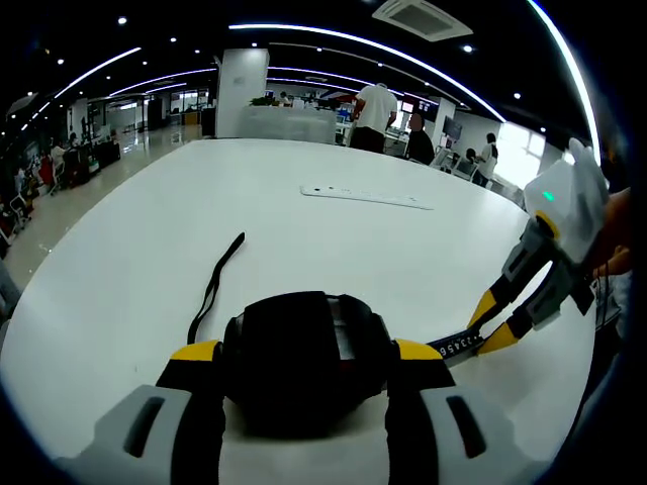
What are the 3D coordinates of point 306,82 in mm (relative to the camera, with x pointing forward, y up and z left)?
(4853, 4769, 186)

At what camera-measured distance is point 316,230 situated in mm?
281

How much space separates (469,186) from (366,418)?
123.5 cm

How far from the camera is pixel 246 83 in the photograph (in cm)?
390.2

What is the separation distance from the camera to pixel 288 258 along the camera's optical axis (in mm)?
229

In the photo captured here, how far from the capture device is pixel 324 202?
35.8 cm

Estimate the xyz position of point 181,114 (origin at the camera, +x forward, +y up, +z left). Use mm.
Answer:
(4024, 3479, 3485)

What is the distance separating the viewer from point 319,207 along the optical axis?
339 mm

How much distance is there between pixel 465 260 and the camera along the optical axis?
282 mm

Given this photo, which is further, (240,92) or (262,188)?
(240,92)

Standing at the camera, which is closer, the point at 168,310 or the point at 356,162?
the point at 168,310

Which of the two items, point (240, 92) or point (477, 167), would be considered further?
point (240, 92)

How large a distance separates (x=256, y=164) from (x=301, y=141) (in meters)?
0.46

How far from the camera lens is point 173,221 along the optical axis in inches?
9.91

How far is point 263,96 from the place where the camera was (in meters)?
4.29

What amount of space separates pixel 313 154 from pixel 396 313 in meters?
0.62

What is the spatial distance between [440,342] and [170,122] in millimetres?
6454
